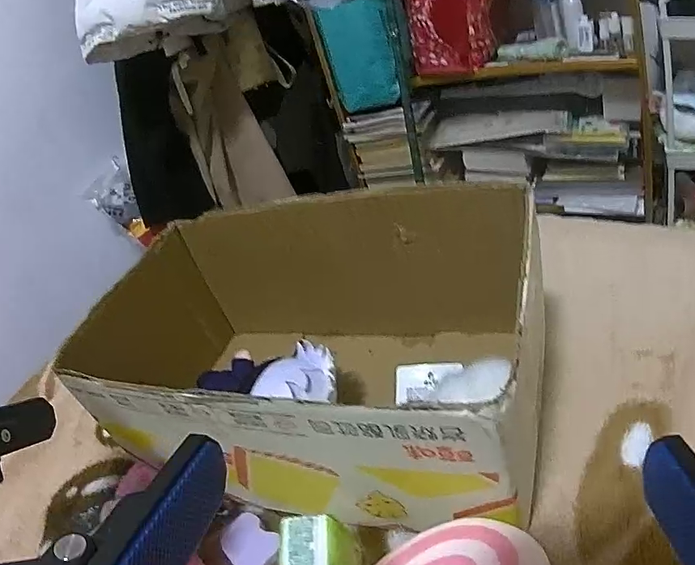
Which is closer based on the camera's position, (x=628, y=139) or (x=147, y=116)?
(x=628, y=139)

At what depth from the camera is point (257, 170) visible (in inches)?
46.94

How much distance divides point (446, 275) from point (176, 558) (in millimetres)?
236

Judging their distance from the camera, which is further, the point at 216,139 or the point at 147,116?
the point at 216,139

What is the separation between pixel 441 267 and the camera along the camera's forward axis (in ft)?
0.946

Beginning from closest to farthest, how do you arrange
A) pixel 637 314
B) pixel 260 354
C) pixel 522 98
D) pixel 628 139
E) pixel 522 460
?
pixel 522 460
pixel 637 314
pixel 260 354
pixel 628 139
pixel 522 98

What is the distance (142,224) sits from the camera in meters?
1.208

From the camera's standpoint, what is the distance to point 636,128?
2.857ft

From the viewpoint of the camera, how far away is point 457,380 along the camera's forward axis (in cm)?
22.7

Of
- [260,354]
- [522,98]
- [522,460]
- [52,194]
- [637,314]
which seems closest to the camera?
[522,460]

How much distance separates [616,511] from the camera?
194 millimetres

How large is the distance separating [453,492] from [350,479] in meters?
0.044

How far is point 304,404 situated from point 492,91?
978 mm

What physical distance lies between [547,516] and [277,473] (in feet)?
0.426

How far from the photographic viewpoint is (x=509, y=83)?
3.116ft

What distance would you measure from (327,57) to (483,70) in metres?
0.333

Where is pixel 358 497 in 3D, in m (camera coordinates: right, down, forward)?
(0.002, 0.095, 0.208)

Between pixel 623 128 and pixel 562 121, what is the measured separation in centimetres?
13.0

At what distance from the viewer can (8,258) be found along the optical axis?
1.057 m

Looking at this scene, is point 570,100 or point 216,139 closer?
point 570,100

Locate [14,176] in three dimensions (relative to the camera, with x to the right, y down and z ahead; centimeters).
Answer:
(-85.8, -26.6, 104.3)

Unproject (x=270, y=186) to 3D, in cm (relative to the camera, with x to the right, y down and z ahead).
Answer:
(-19.3, -23.2, 120.6)

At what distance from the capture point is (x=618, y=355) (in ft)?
0.881
